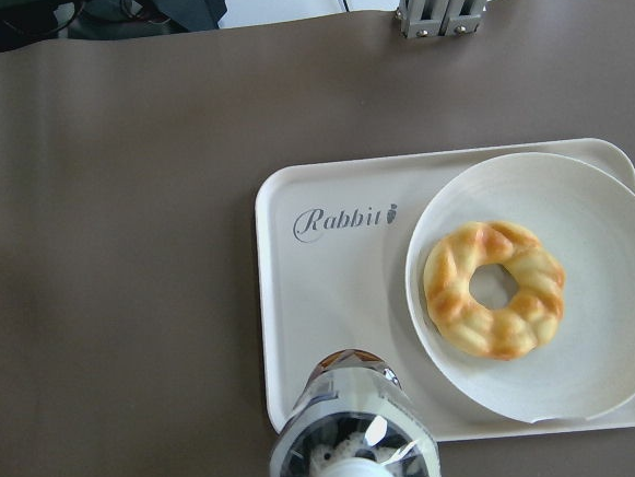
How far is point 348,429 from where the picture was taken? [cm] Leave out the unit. 18.3
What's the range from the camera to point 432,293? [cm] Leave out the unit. 38.1
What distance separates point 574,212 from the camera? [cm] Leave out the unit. 40.5
